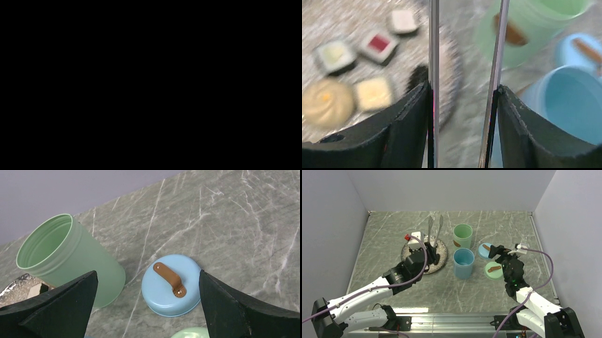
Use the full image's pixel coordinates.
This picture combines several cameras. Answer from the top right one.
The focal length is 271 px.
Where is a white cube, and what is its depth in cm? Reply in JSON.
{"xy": [403, 21], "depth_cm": 38.6}
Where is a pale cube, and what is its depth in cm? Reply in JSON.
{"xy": [374, 93], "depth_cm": 33.1}
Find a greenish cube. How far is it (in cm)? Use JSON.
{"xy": [334, 55], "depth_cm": 33.5}
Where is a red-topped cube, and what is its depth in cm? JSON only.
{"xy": [378, 44], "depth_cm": 35.8}
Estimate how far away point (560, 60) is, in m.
0.475
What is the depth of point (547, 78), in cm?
27.4
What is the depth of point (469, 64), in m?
0.428
